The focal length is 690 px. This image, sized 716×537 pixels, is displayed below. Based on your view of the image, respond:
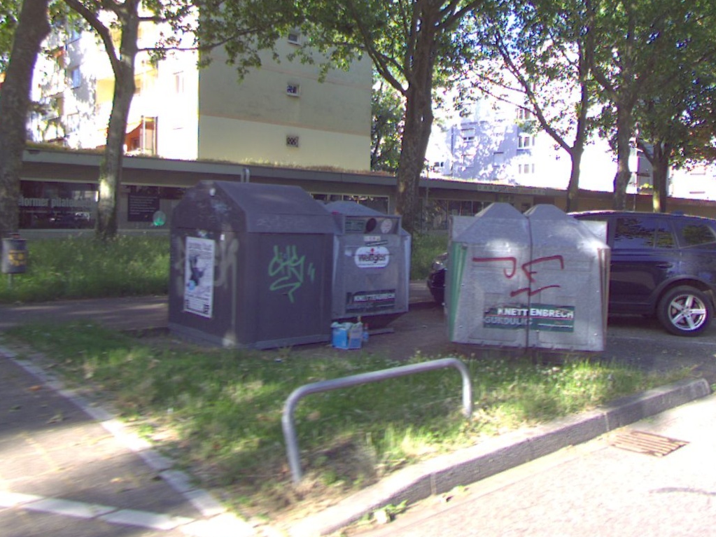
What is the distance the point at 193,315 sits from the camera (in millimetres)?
7889

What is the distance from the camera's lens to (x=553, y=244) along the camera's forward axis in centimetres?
678

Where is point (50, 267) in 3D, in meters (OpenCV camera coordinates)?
(-5.09, -0.01, 11.28)

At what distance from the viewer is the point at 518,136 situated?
239 ft

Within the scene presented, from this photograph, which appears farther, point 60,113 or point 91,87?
point 60,113

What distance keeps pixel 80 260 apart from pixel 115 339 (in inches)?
196

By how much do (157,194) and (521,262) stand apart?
3081 cm

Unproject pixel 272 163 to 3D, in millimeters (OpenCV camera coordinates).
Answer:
(-3939, -4629, 31541)

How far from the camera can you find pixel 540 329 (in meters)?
6.83

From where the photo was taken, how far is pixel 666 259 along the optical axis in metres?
9.76

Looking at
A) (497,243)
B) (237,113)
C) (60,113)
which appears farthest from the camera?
(60,113)

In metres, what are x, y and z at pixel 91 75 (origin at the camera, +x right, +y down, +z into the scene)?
(-15.34, -10.64, 38.75)

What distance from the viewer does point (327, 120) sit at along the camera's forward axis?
3896cm

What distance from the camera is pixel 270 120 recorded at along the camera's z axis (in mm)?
36071

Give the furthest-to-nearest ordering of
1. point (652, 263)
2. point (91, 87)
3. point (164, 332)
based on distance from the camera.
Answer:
point (91, 87)
point (652, 263)
point (164, 332)

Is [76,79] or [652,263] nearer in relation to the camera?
[652,263]

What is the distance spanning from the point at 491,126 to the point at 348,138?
127 feet

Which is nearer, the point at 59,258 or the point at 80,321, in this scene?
the point at 80,321

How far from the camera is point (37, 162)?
25.9m

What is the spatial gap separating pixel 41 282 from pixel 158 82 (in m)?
28.0

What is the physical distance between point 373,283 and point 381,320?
62cm

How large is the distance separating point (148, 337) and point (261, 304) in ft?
5.33

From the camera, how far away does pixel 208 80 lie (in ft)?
109
